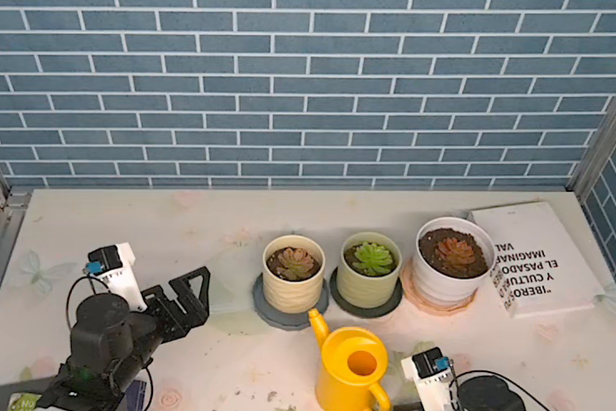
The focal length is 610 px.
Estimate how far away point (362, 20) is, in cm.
99.2
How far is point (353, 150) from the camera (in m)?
1.199
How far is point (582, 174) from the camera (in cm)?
123.7
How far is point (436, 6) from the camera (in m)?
0.971
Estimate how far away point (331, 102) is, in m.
1.112
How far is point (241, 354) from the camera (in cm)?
100.7
